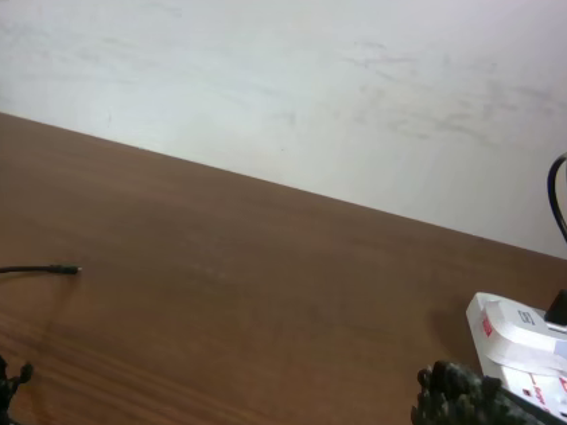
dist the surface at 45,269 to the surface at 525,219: 23 inches
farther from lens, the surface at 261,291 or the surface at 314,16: The surface at 314,16
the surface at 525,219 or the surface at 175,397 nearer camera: The surface at 175,397
